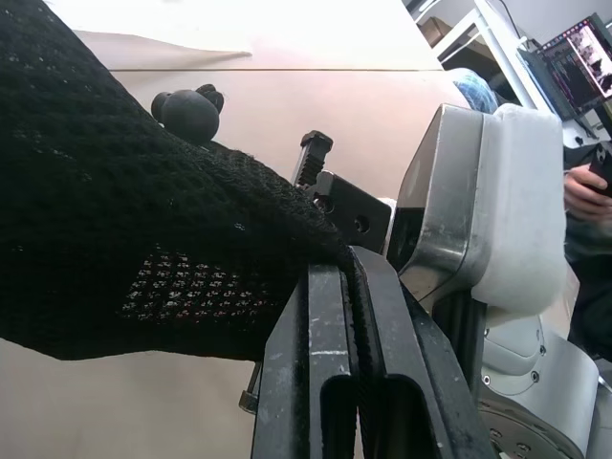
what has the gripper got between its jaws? it's gripping the edge of a piece of black mesh fabric.
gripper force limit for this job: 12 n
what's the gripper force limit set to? 12 n
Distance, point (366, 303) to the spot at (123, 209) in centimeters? About 5.1 cm
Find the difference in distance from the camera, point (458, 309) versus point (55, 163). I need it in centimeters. About 2.1 cm
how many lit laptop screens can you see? just one
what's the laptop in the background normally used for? it's used for computer work like running programs and viewing things on its screen.
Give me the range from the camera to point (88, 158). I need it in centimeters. About 7.2 cm
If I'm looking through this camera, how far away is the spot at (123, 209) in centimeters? About 7.5 cm
